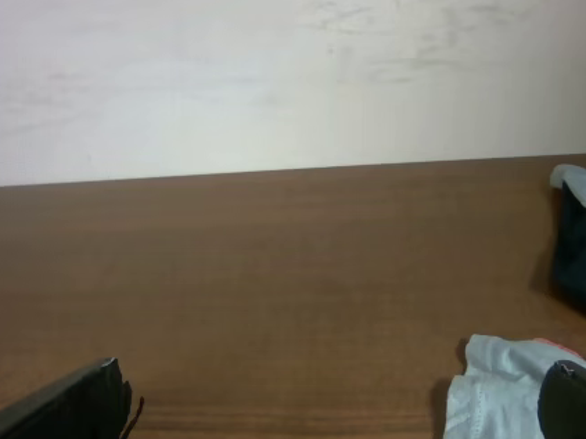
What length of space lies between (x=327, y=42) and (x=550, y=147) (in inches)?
13.22

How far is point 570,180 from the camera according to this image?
0.454m

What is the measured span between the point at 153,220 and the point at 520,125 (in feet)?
1.592

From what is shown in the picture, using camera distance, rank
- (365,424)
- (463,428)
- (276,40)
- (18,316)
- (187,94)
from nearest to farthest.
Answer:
1. (463,428)
2. (365,424)
3. (18,316)
4. (276,40)
5. (187,94)

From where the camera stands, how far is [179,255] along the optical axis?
46.9 cm

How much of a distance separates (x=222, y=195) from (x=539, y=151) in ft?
1.423

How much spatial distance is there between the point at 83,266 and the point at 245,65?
0.989 feet

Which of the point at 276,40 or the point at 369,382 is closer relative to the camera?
the point at 369,382

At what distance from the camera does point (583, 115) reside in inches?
22.15

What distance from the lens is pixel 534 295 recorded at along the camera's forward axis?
0.351 meters

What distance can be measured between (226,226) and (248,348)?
19.6 centimetres

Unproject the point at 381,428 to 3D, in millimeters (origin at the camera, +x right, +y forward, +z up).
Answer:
(54, 268, -127)

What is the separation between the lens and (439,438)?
25.7 cm

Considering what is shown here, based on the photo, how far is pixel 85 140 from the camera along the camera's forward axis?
0.641m

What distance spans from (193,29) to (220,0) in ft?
0.162

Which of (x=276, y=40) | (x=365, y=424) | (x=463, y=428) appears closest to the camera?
(x=463, y=428)

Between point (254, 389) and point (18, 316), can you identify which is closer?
point (254, 389)

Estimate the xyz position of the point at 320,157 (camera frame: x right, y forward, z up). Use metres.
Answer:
(0.040, 0.623, 0.086)

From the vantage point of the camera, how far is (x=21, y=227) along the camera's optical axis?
563 millimetres

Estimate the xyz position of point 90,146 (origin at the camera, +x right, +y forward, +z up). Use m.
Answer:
(-0.277, 0.645, 0.102)

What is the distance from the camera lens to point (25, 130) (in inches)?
25.24

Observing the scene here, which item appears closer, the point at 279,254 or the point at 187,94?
the point at 279,254

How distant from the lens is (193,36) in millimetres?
560
